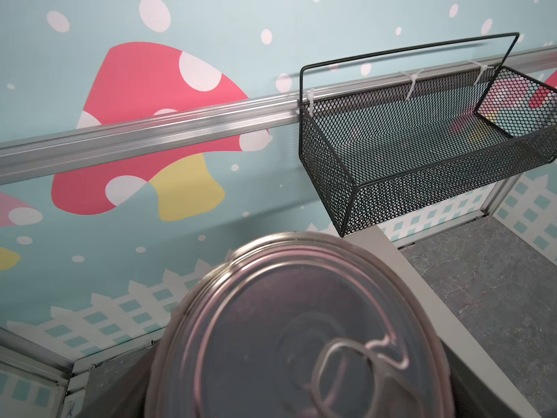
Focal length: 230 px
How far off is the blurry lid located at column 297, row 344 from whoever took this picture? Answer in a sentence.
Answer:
The blurry lid located at column 297, row 344 has a depth from the camera of 7.3 centimetres.
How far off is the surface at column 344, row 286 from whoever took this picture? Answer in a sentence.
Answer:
The surface at column 344, row 286 has a depth from the camera of 8.4 centimetres.
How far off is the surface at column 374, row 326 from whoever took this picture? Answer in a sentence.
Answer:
The surface at column 374, row 326 has a depth from the camera of 7.3 centimetres.
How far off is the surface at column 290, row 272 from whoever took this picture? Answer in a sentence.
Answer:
The surface at column 290, row 272 has a depth from the camera of 9.0 centimetres.
